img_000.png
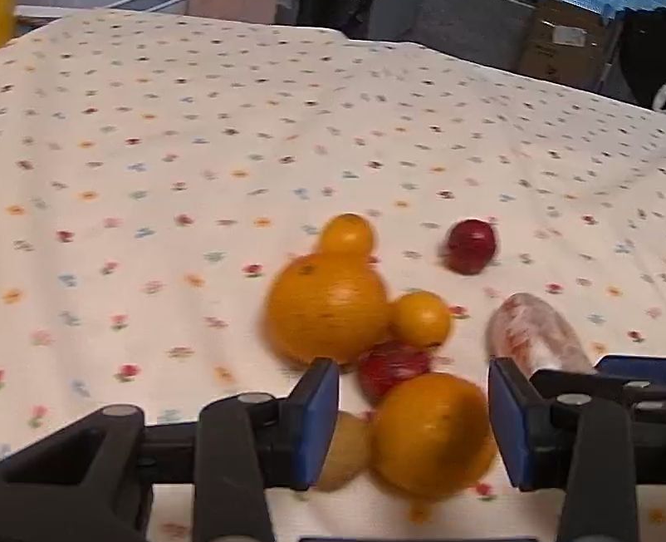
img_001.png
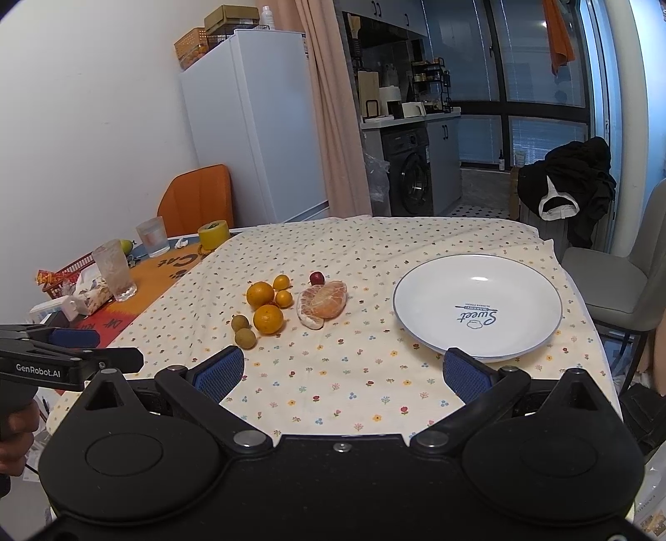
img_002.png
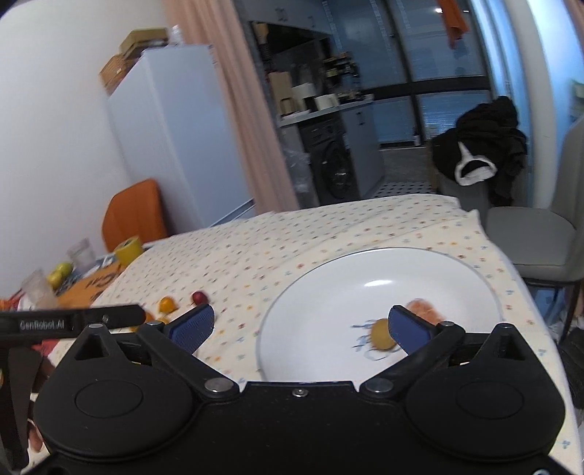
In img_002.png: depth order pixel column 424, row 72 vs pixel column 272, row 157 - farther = Pixel column 424, row 72
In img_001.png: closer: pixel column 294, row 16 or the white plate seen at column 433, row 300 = The white plate seen at column 433, row 300
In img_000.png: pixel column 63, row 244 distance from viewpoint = 9.8 inches
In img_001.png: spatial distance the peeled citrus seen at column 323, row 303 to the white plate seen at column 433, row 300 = 5.7 inches
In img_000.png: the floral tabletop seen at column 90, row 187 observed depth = 11.2 inches
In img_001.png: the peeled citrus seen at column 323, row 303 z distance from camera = 16.0 inches
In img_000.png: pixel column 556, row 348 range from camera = 8.5 inches
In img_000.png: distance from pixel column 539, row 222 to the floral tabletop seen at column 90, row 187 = 9.3 inches
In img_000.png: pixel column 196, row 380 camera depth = 8.2 inches
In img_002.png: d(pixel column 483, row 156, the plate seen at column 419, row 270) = 36.1 inches
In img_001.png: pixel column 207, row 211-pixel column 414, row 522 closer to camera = Pixel column 414, row 522
